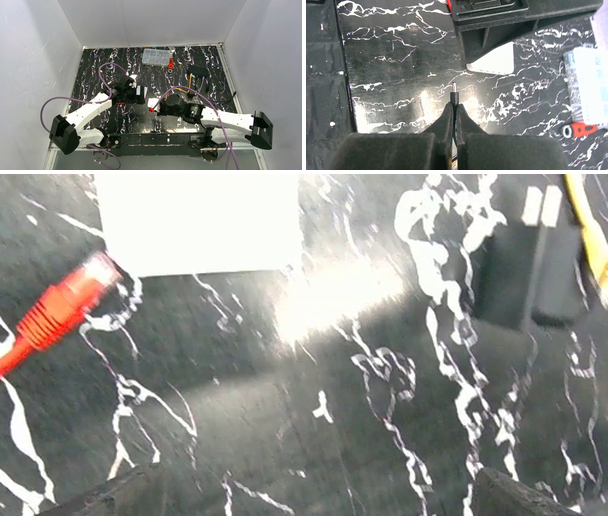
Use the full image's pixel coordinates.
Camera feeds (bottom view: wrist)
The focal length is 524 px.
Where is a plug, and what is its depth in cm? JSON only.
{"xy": [605, 288], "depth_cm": 27.6}
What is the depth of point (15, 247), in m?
0.19
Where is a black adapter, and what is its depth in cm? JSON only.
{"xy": [529, 271], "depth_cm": 24.4}
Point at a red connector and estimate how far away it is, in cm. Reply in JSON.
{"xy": [64, 302], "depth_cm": 19.3}
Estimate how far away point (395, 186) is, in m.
0.23
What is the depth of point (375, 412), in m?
0.27
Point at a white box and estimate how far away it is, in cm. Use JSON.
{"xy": [189, 193], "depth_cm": 20.3}
